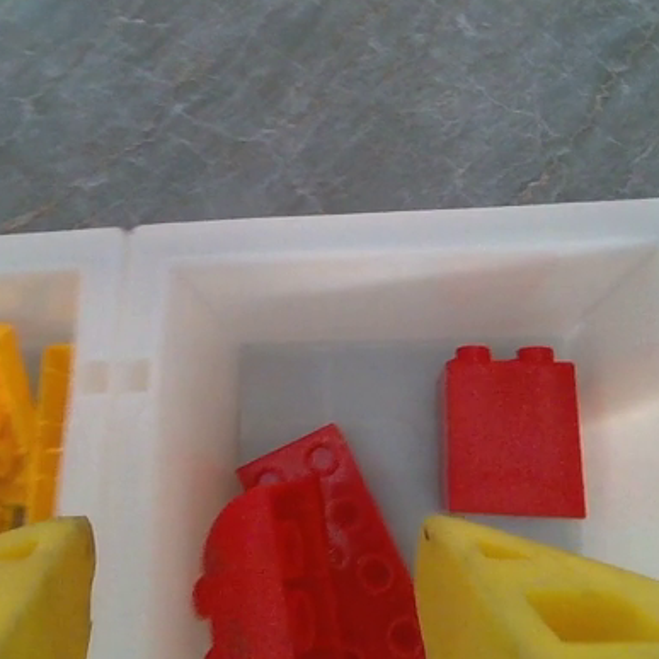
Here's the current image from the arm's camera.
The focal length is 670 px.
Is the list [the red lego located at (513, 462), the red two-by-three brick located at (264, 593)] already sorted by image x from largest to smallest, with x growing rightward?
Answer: yes
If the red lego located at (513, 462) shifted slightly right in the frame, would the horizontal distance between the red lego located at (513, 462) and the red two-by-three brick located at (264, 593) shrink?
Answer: no
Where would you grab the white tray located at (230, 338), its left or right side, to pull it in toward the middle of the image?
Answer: right
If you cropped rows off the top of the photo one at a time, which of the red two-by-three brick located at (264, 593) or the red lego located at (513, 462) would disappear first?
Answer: the red lego
